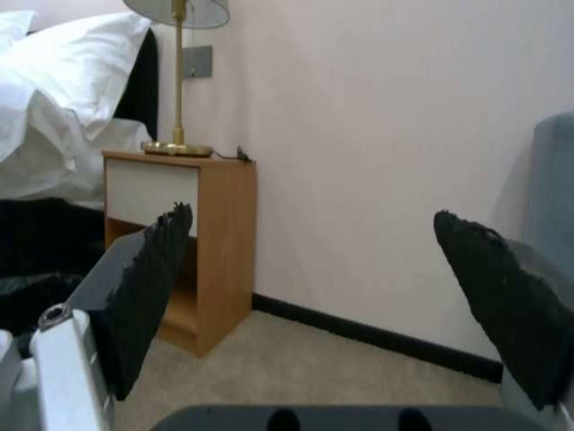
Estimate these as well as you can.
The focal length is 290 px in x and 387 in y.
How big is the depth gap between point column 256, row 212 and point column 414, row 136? About 23.2 centimeters.
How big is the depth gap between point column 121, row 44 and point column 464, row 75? About 32.1 centimeters.
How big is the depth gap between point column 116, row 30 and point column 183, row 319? About 24.9 centimeters.
